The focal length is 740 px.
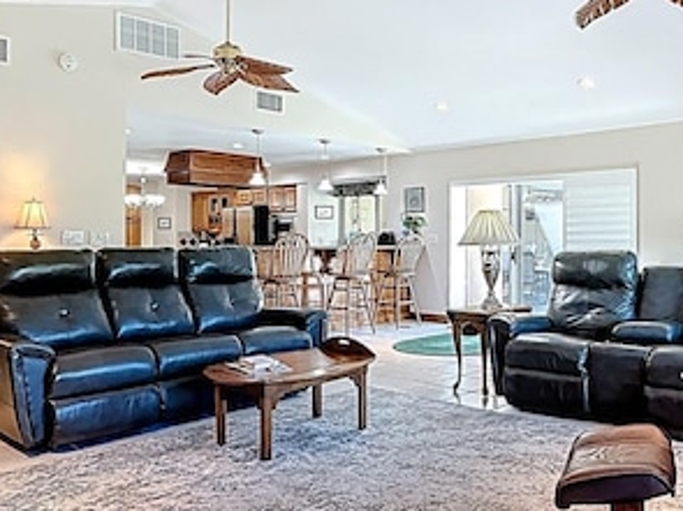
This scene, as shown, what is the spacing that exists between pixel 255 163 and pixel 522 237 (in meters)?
4.18

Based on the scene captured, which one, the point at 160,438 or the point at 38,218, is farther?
the point at 38,218

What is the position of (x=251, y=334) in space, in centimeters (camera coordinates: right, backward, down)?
(-61, -522, 55)

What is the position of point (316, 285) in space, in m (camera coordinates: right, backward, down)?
(-0.29, -9.64, 0.40)

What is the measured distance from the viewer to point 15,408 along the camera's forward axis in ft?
13.5

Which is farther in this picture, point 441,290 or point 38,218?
point 441,290

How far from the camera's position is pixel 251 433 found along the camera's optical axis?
4477 mm

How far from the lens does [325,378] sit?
13.6 feet

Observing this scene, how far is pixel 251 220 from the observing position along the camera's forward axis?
12.6m

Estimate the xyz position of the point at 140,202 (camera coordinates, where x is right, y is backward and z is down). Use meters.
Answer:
(-3.50, -13.56, -0.93)

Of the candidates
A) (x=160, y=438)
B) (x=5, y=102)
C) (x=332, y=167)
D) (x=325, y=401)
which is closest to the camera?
(x=160, y=438)

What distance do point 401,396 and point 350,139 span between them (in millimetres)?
4586

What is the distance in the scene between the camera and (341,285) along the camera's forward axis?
9.47 meters

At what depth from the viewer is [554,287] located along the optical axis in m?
5.40

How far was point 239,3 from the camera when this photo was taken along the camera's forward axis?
6.66m

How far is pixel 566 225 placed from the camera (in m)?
8.51

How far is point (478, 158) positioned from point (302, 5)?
3.60 meters

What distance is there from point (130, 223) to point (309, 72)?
7.84 m

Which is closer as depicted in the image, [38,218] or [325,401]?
[325,401]

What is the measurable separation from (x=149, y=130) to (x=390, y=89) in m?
2.69

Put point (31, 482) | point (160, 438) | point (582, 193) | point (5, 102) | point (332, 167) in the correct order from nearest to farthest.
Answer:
point (31, 482)
point (160, 438)
point (5, 102)
point (582, 193)
point (332, 167)

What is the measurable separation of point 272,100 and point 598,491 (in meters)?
6.63

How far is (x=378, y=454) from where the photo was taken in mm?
3964
